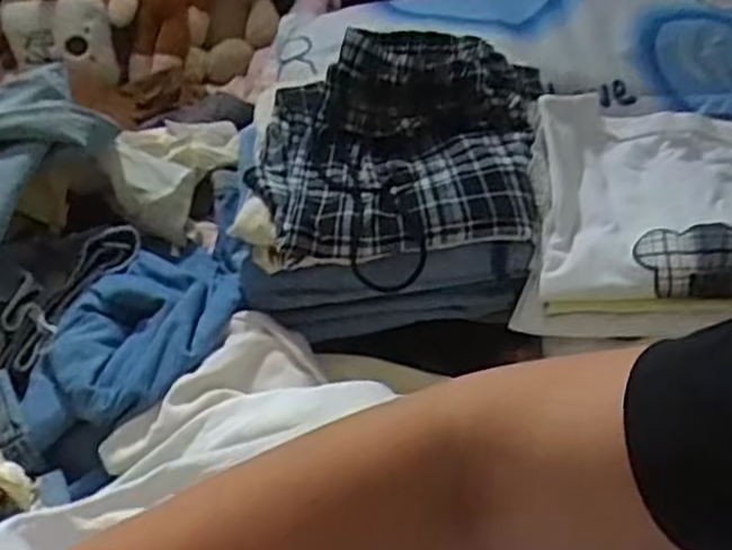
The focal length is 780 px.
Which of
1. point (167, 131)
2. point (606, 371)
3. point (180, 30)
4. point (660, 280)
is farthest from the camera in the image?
point (180, 30)

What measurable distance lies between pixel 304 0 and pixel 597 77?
1.626 ft

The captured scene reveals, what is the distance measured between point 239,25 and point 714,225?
83.9 cm

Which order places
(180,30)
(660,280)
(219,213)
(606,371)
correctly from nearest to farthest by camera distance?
(606,371)
(660,280)
(219,213)
(180,30)

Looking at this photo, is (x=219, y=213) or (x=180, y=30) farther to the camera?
(x=180, y=30)

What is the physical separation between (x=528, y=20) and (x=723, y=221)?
0.513 metres

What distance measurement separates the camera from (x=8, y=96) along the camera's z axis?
687 mm

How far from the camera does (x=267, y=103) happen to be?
0.757m

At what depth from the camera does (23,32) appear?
115.2 cm

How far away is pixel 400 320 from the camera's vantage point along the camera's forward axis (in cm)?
68.1

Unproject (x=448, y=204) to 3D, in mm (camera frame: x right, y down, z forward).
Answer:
(67, -57, 633)

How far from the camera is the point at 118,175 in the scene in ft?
2.617

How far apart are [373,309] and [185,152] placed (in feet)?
1.062

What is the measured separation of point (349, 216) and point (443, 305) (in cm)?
11.8

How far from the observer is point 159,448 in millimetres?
559

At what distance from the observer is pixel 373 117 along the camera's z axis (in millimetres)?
690

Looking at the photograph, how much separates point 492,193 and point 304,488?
1.245 ft

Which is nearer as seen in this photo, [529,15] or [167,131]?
[167,131]

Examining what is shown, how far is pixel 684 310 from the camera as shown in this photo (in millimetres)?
606

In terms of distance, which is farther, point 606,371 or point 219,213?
point 219,213

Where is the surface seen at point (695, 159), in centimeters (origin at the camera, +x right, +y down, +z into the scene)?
(28.9, -10.1, 68.6)

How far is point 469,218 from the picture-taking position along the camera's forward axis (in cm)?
62.6

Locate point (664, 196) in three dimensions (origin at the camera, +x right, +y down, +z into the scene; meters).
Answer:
(0.249, -0.065, 0.651)
